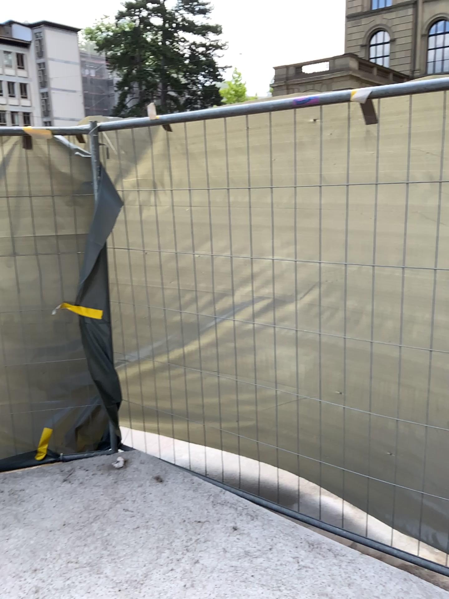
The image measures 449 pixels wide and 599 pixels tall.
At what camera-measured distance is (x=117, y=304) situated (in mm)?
3137

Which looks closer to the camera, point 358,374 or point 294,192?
point 294,192

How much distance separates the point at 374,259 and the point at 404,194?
12.9 inches

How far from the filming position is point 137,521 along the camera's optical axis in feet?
7.05

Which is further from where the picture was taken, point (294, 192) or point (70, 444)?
point (70, 444)

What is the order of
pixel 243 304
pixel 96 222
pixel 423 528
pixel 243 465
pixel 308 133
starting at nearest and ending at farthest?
1. pixel 308 133
2. pixel 423 528
3. pixel 96 222
4. pixel 243 304
5. pixel 243 465

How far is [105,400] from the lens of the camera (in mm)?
2836

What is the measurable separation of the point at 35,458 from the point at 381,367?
1933mm

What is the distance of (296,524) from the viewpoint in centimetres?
207

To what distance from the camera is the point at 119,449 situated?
2.80m

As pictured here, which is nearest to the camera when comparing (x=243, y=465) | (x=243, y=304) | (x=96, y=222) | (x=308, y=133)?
(x=308, y=133)

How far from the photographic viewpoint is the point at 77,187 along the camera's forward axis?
251 cm

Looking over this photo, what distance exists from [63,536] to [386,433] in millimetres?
1527

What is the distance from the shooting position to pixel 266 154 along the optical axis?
2.19 m

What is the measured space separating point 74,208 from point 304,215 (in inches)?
45.7

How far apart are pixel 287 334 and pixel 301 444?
2.06 feet

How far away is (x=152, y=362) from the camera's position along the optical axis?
3.10 m

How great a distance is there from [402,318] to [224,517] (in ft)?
3.79

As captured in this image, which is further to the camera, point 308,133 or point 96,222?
point 96,222

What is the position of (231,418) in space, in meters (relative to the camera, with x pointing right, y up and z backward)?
(0.04, -0.72, -2.95)

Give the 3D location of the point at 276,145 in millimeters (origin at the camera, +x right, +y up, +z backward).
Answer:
(215, 650, -2121)

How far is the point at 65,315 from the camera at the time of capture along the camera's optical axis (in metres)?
2.71

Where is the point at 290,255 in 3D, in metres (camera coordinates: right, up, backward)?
(0.31, 0.21, -2.42)
